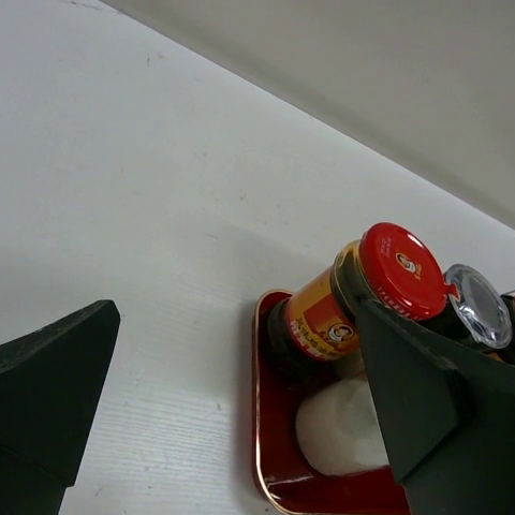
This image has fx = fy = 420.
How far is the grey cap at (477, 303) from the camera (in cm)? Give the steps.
Physical span ≈ 6.1 cm
Opposite edges: (453, 265), (504, 346)
Span in pixels = √((504 − 453)² + (346 − 265)²) = 96 px
Distance = focal length × physical span ÷ span in pixels = 420 × 6.1 ÷ 96 = 26.7 cm
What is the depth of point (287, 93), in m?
0.60
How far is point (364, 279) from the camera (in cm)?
24.6
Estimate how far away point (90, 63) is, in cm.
41.2
